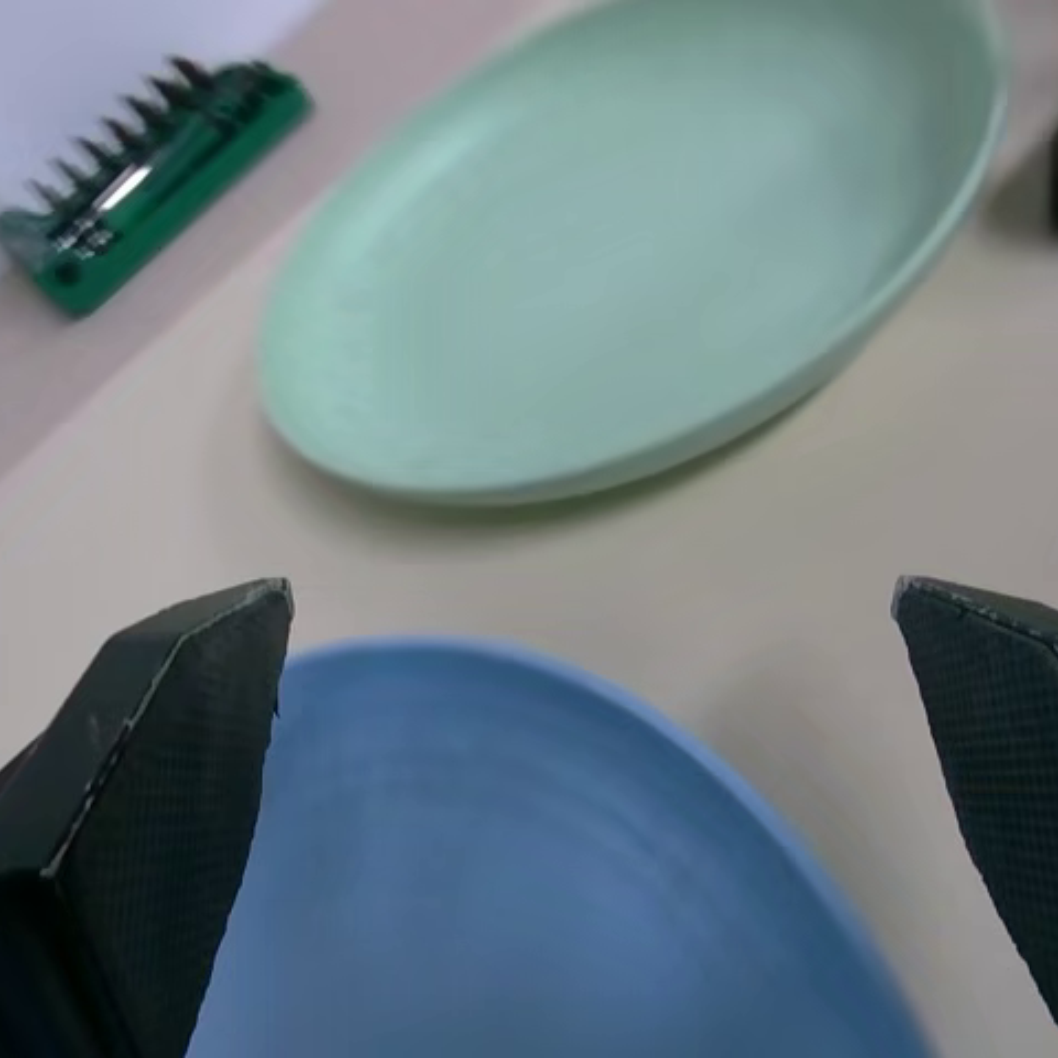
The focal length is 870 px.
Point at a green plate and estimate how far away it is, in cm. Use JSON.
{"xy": [642, 230], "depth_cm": 24.8}
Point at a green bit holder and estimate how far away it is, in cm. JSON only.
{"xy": [208, 122], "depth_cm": 41.7}
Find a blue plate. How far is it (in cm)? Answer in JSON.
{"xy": [505, 865], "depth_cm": 14.9}
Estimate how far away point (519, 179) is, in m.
0.296
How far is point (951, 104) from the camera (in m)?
0.203
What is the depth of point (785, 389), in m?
0.178
